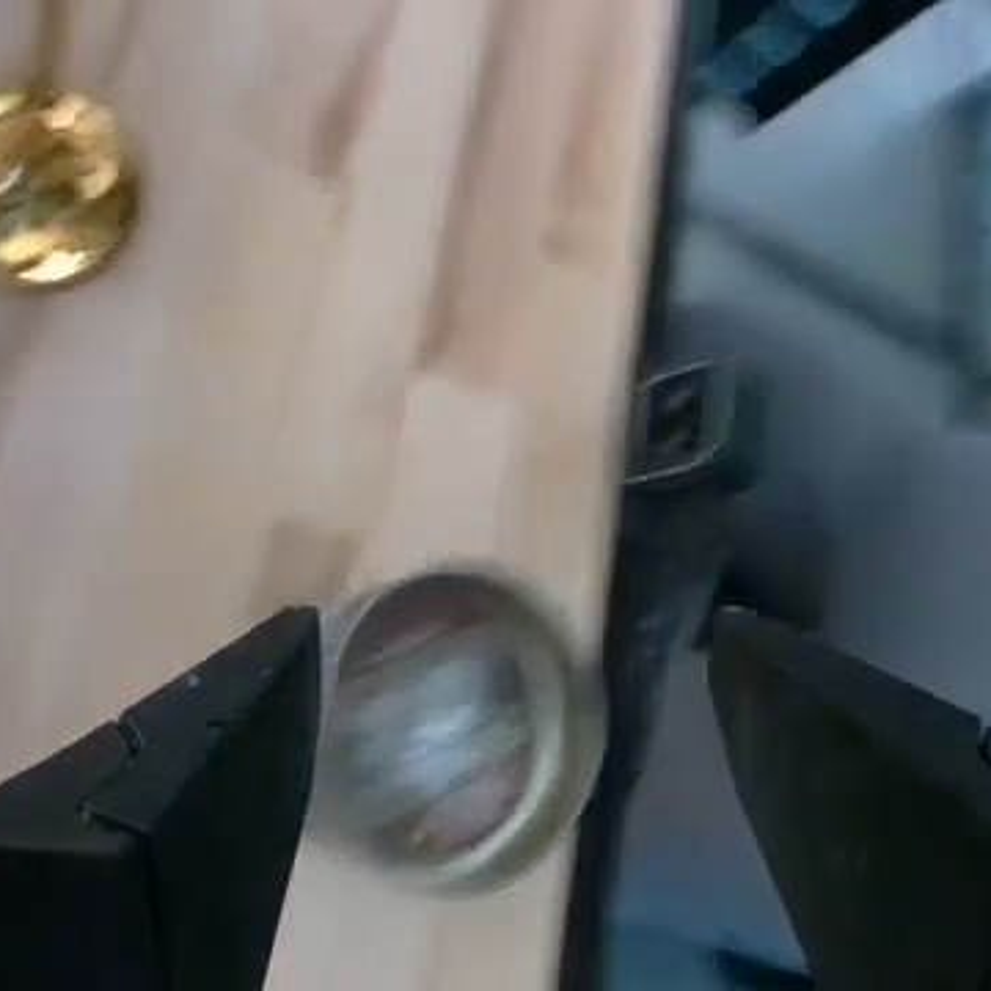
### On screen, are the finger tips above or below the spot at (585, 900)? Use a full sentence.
In the photo, the finger tips are above the spot at (585, 900).

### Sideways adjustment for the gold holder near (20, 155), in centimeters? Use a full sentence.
Compared with the fingertips, the gold holder near (20, 155) sits off to the side by 13.3 centimeters left.

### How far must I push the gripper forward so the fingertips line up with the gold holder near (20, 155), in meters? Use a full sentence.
Looking down the gripper's axis, the fingertips are behind the gold holder near (20, 155) by 0.186 meters.

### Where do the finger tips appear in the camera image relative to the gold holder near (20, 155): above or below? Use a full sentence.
The finger tips appear below the gold holder near (20, 155) in the camera image.

